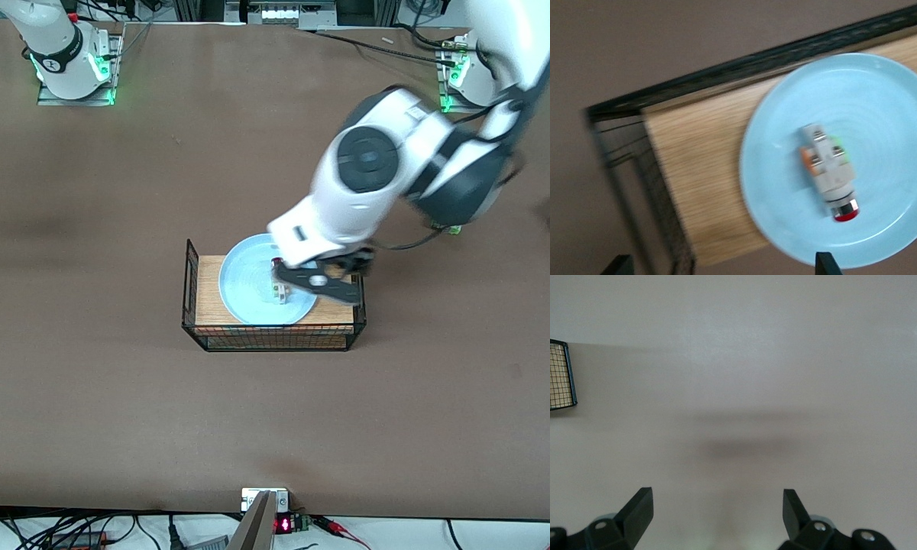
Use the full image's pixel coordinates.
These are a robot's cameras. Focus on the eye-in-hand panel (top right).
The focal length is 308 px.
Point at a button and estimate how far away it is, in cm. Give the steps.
Location: (828, 174)
Edge pixels: (807, 125), (854, 216)
Apparent span = √((854 - 807)² + (216 - 125)²) = 102 px
Real span ≈ 8.7 cm
Distance = focal length · real span / apparent span = 308 · 8.7 / 102 = 26.3 cm
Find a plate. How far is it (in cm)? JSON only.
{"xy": [886, 109], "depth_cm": 26.5}
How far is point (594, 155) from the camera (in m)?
0.41
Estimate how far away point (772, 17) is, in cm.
40.2
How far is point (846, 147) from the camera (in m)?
0.27
